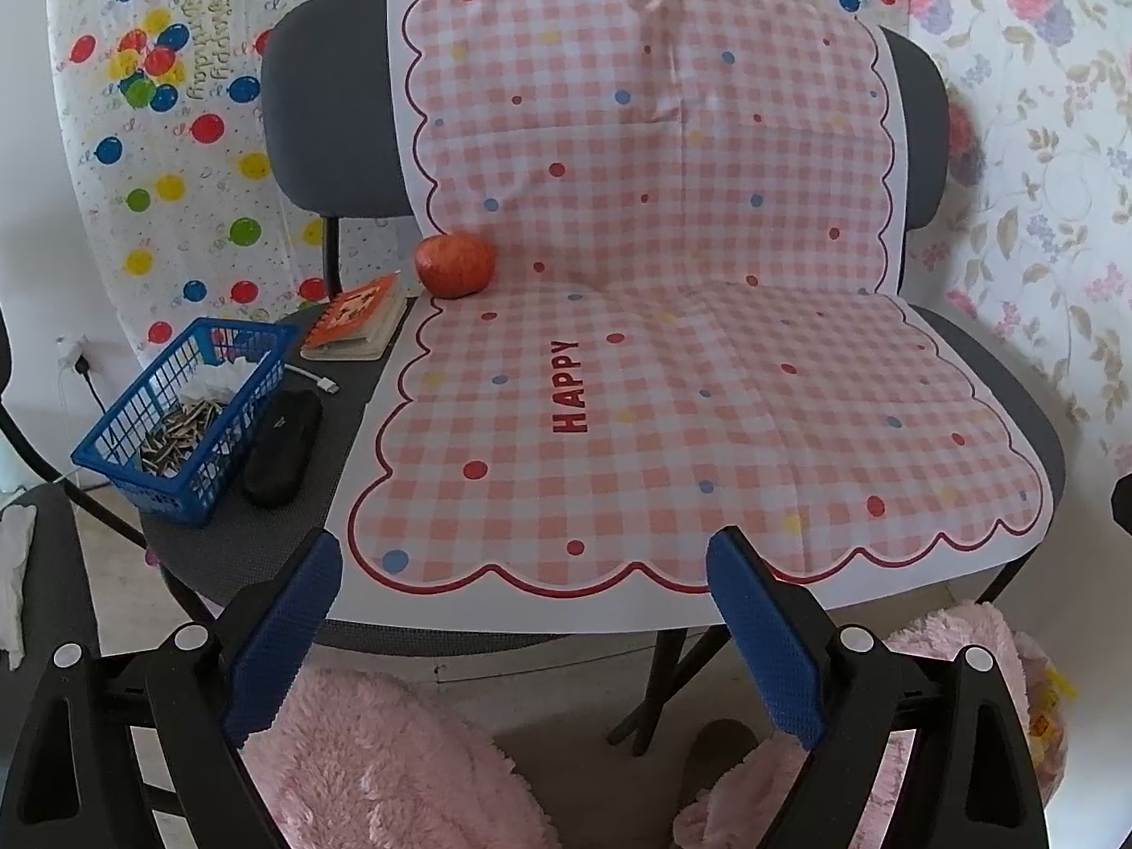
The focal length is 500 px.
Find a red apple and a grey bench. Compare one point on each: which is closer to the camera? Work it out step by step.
Red apple: at (454, 265), depth ≈ 47.7 cm
Grey bench: at (269, 543), depth ≈ 26.5 cm
Comparison: 26.5 < 47.7
Answer: grey bench
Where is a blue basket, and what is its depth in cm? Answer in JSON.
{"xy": [187, 416], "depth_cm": 29.2}
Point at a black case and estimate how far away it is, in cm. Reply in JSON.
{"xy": [281, 436], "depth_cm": 30.7}
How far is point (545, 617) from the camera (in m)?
0.237
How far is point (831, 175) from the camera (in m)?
0.443
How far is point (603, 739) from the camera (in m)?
0.555
